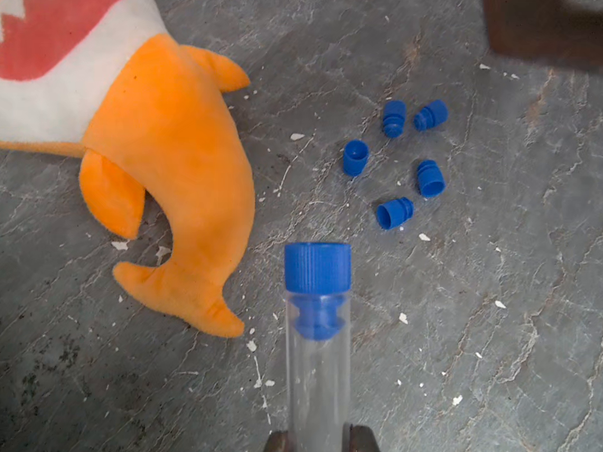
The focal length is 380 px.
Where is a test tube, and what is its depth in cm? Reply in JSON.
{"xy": [316, 263], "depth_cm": 8.2}
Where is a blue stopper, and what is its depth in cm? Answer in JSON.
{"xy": [431, 116], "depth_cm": 25.6}
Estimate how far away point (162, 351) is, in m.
0.198
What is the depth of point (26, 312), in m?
0.199
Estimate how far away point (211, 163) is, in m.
0.187
